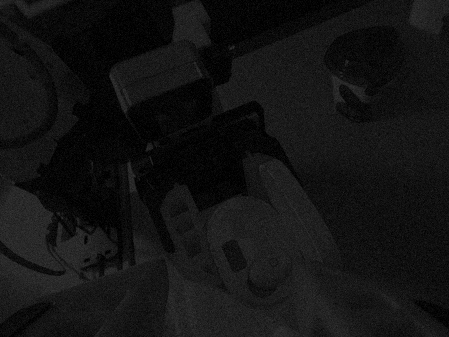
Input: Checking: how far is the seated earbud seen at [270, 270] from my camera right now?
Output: The distance between the lens and the seated earbud seen at [270, 270] is 0.129 m.
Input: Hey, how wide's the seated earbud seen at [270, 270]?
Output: In reality, the seated earbud seen at [270, 270] is 0.015 m wide.
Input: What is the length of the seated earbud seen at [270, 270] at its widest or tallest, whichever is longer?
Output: The estimated length of the seated earbud seen at [270, 270] is 0.023 m.
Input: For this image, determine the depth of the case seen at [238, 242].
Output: The camera is separated from the case seen at [238, 242] by 0.142 m.
